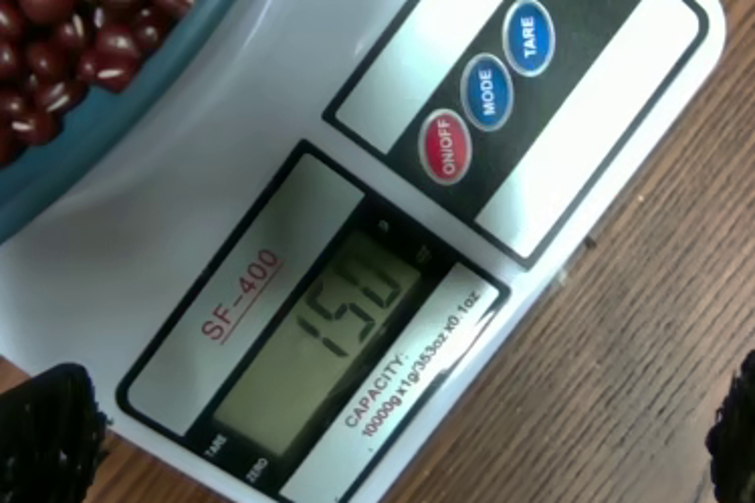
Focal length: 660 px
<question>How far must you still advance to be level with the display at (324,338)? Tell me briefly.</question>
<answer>About 3.9cm, forward only.</answer>
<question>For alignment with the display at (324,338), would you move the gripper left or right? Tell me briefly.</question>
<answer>Left, as far as I can tell.</answer>
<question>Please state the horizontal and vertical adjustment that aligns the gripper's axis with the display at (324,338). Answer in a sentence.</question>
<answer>The gripper should go 2.0cm to the left and 2.1cm down.</answer>
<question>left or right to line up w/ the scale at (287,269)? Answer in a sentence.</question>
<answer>That's left.</answer>
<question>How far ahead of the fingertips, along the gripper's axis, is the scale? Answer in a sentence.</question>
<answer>That'd be 4.3cm.</answer>
